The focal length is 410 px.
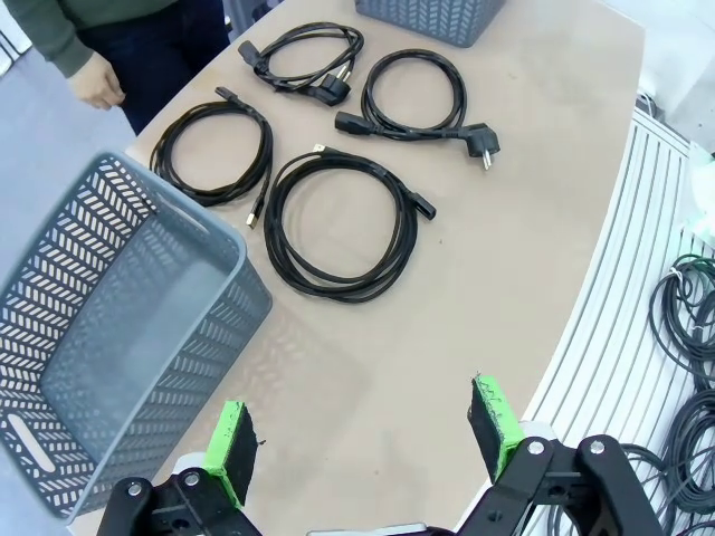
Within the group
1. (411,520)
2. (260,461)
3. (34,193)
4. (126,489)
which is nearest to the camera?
(126,489)

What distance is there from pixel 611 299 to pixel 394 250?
38.1 cm

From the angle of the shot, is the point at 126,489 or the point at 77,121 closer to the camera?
the point at 126,489

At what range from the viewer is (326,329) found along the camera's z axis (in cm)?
39.8

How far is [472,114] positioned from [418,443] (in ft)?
1.29

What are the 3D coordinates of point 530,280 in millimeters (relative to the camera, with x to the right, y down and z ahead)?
(184, 8, 403)

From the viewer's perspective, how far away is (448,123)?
465mm

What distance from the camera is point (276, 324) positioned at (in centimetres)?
40.2

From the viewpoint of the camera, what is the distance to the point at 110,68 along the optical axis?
1.782 ft

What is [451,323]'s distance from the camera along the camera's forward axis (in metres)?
0.39

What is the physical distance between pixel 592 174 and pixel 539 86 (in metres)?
0.15

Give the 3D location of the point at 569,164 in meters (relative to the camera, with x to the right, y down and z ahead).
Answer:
(0.266, -0.137, 0.447)

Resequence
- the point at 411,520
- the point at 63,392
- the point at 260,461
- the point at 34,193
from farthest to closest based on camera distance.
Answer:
the point at 34,193 → the point at 63,392 → the point at 260,461 → the point at 411,520

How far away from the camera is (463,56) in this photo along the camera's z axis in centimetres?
51.2

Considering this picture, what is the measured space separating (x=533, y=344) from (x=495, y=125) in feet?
0.90

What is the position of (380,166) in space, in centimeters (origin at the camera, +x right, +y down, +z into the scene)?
(2.6, -11.9, 44.1)

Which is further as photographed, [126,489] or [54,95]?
[54,95]

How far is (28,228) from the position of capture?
1.36m

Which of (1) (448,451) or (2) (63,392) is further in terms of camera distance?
(2) (63,392)

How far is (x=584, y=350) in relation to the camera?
1.694 ft

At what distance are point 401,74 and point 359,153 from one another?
14.8 centimetres

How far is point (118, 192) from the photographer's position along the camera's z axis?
38.8 cm

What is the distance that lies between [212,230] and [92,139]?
167.9cm
